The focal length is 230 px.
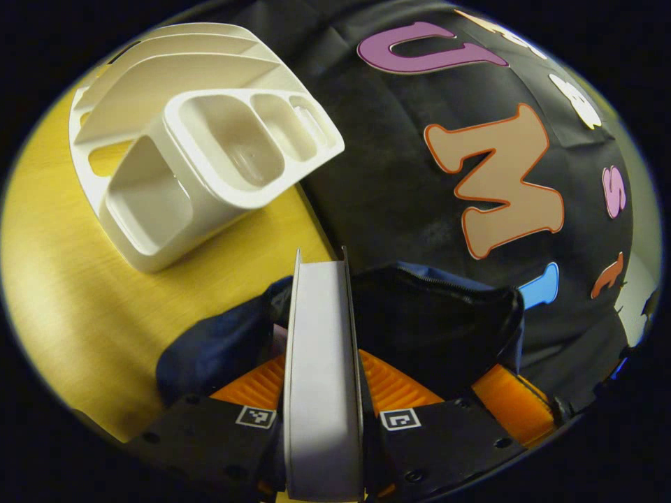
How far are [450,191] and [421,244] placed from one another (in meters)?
0.152

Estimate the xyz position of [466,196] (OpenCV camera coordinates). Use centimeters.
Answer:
(26.7, -12.7, 38.7)

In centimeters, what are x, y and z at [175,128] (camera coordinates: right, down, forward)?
(-8.1, -7.3, 7.6)

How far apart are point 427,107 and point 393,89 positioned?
0.076 meters

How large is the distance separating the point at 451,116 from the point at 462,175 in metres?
0.137

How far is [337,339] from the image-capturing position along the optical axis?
0.112 meters

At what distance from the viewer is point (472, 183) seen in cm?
36.9

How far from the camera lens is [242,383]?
0.085 m

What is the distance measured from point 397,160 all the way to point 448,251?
258 millimetres

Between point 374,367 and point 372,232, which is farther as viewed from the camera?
point 372,232

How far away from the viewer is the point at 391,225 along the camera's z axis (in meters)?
0.464

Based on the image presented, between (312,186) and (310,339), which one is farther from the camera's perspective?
(312,186)

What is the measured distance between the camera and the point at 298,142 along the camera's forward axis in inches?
7.93

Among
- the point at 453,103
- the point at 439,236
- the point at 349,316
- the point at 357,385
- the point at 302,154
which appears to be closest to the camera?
the point at 357,385

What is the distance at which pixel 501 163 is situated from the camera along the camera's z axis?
1.043ft

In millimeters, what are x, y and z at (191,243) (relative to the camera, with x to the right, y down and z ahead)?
(-97, -6, 128)

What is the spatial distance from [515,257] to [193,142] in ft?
2.047

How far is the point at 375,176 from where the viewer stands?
16.45 inches

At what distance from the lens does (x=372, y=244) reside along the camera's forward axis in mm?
505

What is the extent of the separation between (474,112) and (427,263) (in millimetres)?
402

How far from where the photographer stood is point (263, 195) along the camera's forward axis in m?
0.122

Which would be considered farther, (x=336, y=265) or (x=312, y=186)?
(x=312, y=186)

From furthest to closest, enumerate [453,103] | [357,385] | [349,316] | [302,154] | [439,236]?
1. [439,236]
2. [453,103]
3. [302,154]
4. [349,316]
5. [357,385]
